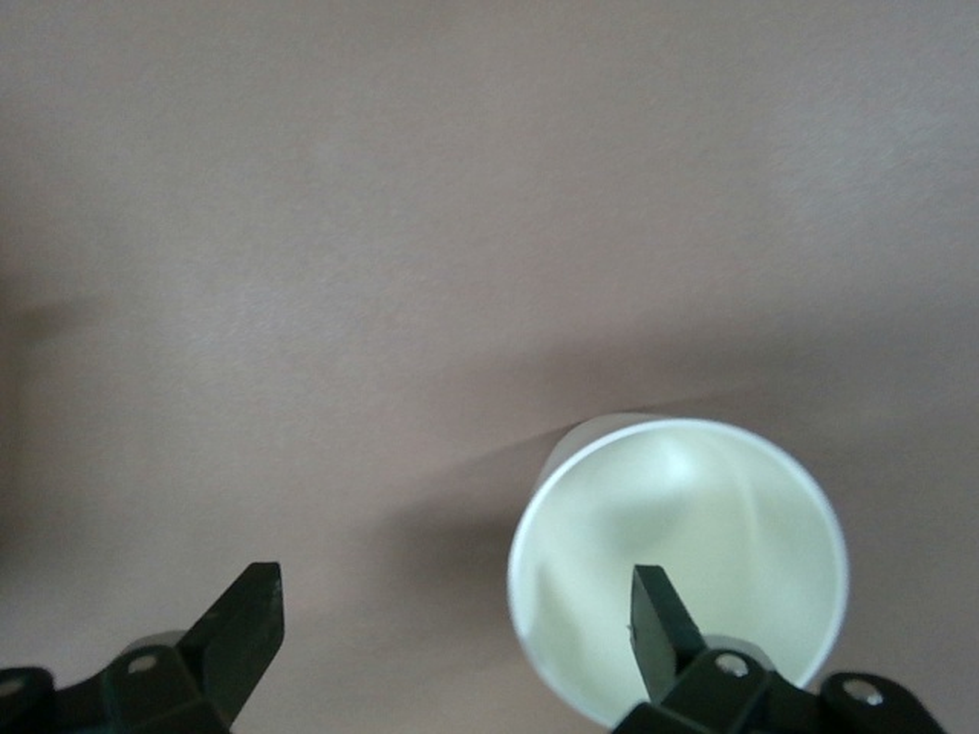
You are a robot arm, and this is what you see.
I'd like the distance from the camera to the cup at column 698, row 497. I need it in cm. 21.3
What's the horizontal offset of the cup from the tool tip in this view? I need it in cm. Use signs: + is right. 8.4
